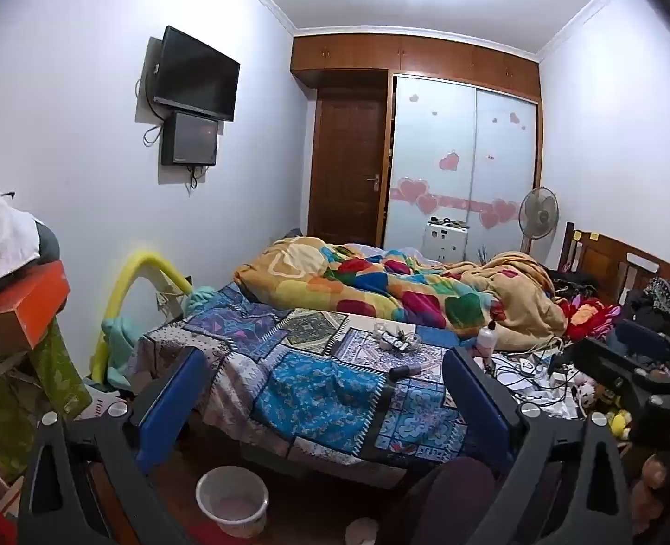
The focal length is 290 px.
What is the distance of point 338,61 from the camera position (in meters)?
2.255

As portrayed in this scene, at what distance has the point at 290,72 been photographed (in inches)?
93.99

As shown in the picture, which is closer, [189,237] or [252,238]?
[189,237]

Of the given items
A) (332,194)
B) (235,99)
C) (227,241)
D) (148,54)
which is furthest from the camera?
(332,194)

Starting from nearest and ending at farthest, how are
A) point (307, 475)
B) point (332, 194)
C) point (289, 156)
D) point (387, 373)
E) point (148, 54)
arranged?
point (387, 373) → point (307, 475) → point (148, 54) → point (289, 156) → point (332, 194)

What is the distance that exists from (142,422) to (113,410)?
12 mm

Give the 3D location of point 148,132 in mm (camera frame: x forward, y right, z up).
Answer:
(1059, -917, 695)

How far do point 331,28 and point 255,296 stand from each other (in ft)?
9.180

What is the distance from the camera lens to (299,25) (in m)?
2.072

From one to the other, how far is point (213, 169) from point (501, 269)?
5.811ft

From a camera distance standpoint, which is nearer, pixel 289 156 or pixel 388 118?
pixel 388 118

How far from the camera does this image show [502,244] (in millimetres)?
2440

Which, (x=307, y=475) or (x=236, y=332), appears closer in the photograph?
(x=236, y=332)

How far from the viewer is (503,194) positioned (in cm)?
231.9

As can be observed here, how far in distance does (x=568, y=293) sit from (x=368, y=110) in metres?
2.809

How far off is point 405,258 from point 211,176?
1.325 metres

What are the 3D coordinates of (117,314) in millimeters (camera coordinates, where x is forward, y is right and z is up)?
(1030, -1008, -198)

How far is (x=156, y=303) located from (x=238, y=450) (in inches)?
36.76

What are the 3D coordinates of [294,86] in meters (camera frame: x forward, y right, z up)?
(2.561, -0.422, 1.996)

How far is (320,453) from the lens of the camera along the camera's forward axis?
535 mm

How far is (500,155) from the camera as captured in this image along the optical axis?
2220 mm

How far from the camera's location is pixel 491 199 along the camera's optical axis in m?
2.362

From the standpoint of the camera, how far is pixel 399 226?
2.623 metres
